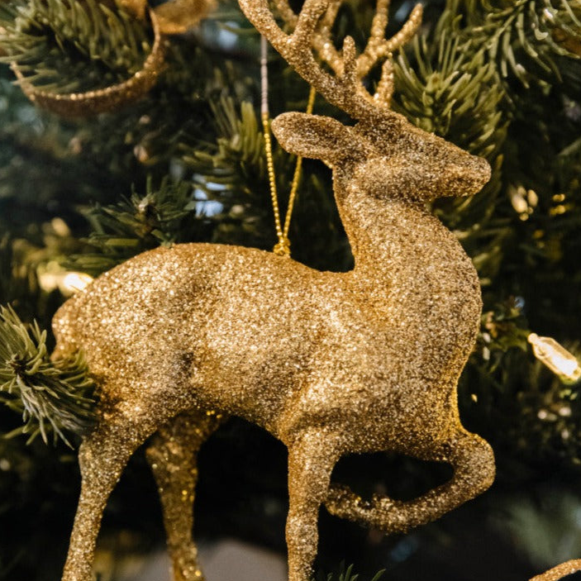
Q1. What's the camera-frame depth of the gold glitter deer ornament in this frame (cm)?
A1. 22.7

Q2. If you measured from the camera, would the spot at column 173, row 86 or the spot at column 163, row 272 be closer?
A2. spot at column 163, row 272

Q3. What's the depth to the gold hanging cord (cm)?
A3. 25.4

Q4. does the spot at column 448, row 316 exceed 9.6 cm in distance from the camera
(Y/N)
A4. Y

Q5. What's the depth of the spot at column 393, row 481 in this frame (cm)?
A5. 28.5

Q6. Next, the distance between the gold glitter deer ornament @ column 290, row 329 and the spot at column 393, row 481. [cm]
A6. 7.4

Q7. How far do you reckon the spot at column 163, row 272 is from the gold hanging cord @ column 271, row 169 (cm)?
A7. 3.8

